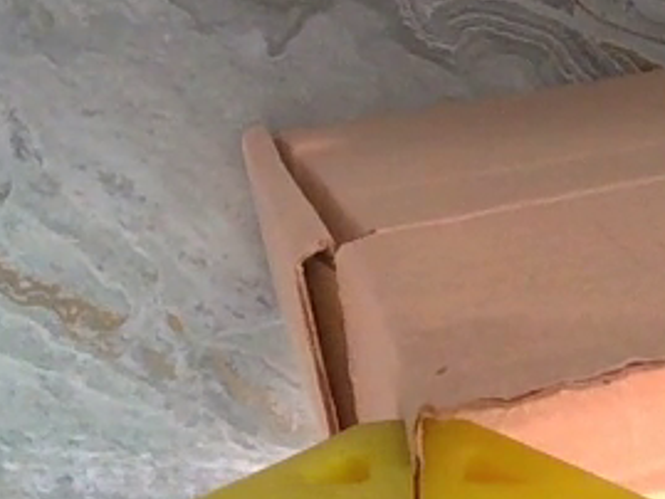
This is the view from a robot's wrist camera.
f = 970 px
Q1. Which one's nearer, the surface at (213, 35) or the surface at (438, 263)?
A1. the surface at (438, 263)

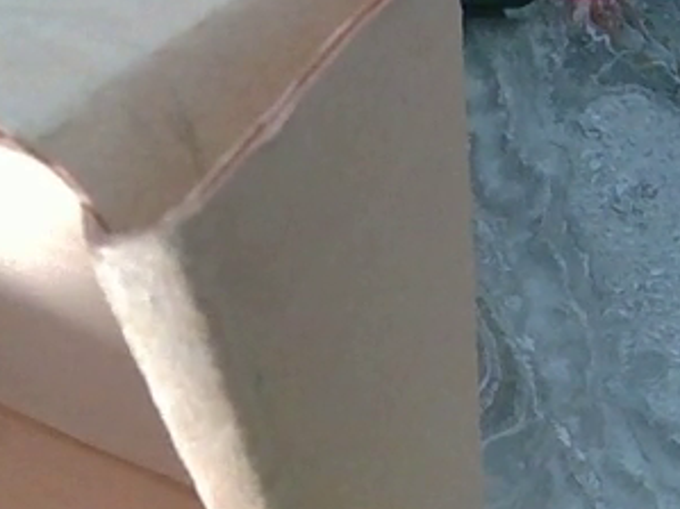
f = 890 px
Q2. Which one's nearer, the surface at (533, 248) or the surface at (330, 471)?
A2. the surface at (330, 471)

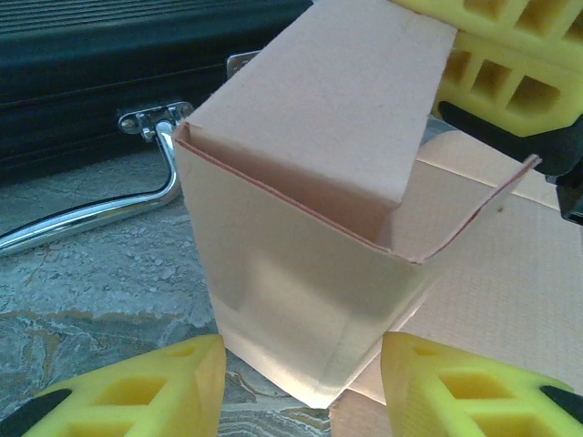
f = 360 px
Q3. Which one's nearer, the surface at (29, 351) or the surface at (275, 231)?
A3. the surface at (275, 231)

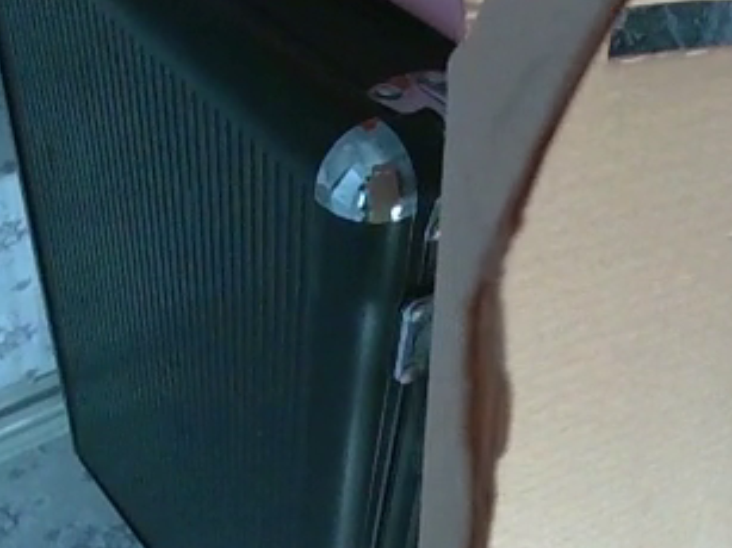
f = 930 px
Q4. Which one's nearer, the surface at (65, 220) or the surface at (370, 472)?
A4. the surface at (370, 472)

